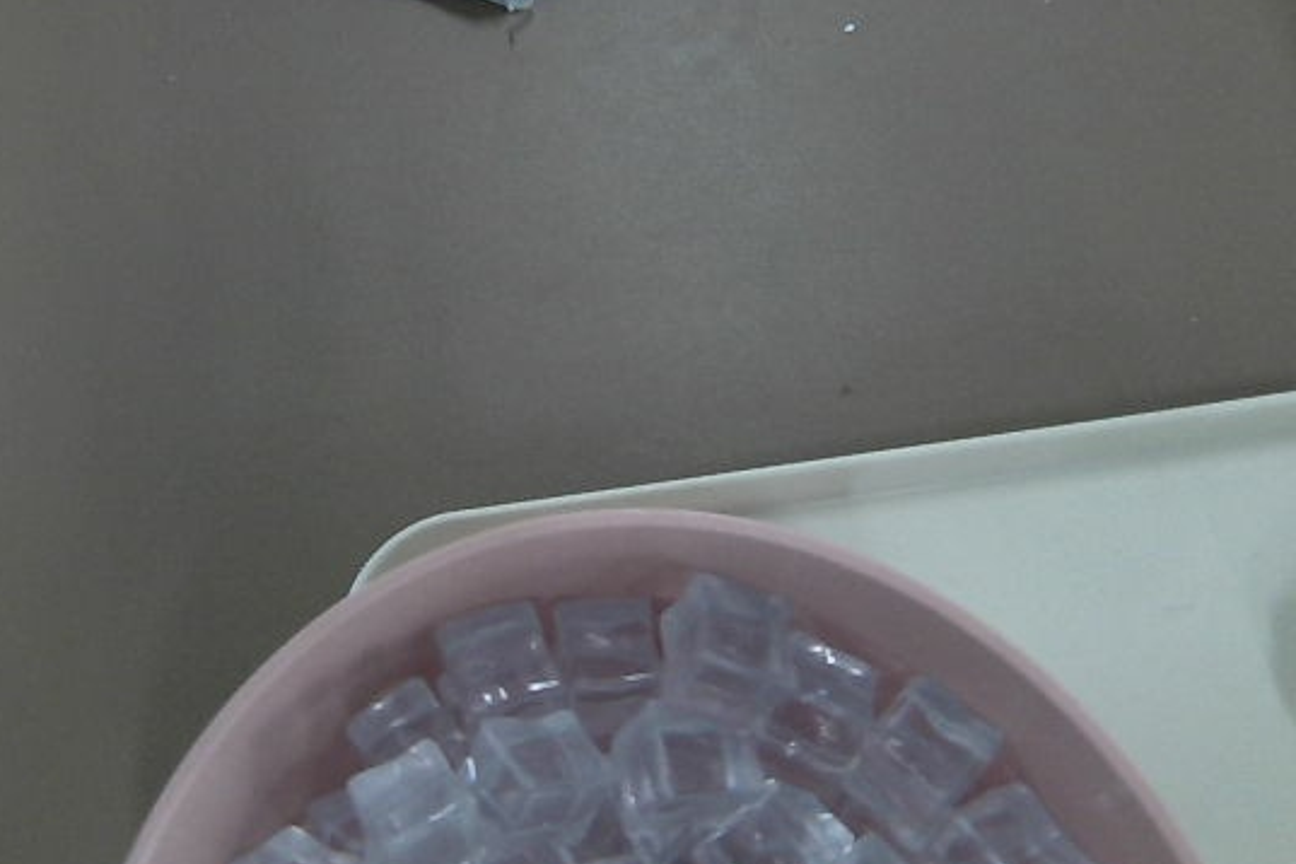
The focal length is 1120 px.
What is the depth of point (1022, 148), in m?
0.342
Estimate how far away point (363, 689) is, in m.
0.240
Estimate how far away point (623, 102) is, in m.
0.361
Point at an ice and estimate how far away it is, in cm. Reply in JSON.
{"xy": [927, 746], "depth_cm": 22.3}
